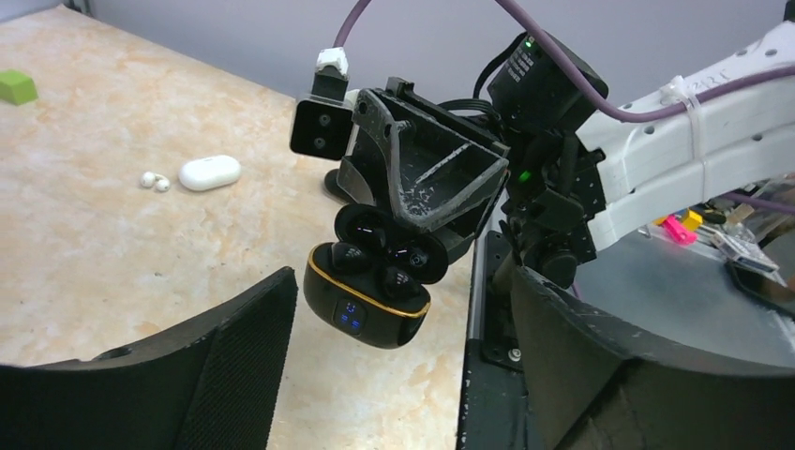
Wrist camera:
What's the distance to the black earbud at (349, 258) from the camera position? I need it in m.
around 0.163 meters
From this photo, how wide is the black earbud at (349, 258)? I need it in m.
around 0.015 meters
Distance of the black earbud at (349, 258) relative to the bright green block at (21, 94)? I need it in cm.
around 52.8 centimeters
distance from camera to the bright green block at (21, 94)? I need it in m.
around 0.454 meters
